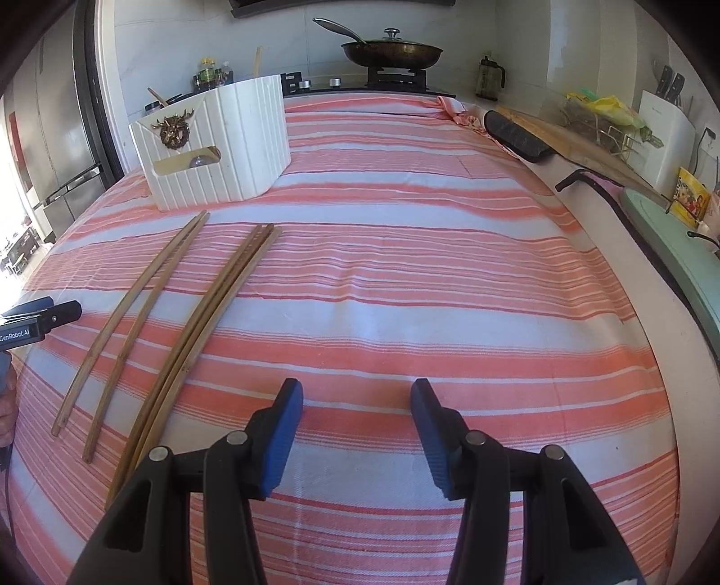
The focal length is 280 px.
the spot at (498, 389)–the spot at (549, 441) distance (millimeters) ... 40
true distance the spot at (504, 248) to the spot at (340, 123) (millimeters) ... 431
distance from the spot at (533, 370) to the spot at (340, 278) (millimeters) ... 126
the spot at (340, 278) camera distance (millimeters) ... 171
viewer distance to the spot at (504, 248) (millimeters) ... 188
